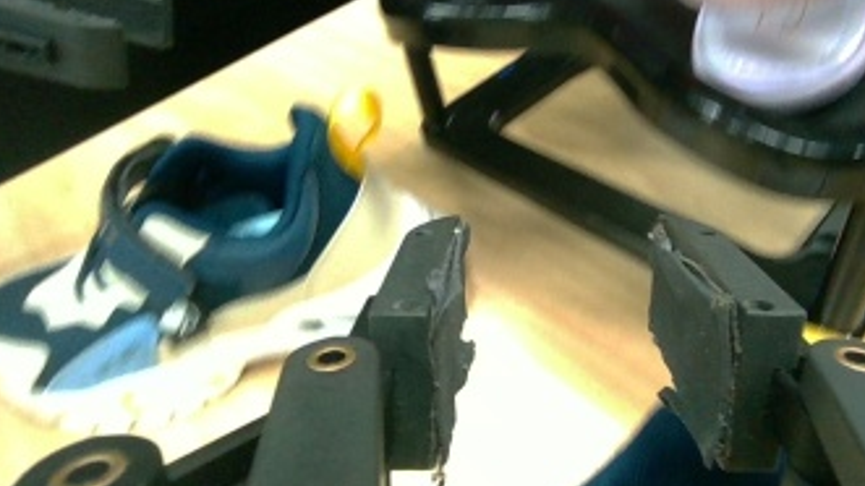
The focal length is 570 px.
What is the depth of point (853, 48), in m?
0.163
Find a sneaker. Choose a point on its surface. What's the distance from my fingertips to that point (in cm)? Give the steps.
Where the fingertips would meet: pixel (556, 262), depth ≈ 11.2 cm
Sneaker: pixel (113, 338), depth ≈ 23.0 cm
Ahead = object depth - fingertip depth = 23.0 - 11.2 = 11.8 cm
Right of the fingertips ≈ -17.1 cm
Down from the fingertips ≈ 3.8 cm
Distance = √(ahead² + right² + down²) = √(11.8² + (-17.1)² + 3.8²) = 21.1 cm
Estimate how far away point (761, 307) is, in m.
0.072
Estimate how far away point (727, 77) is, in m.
0.178
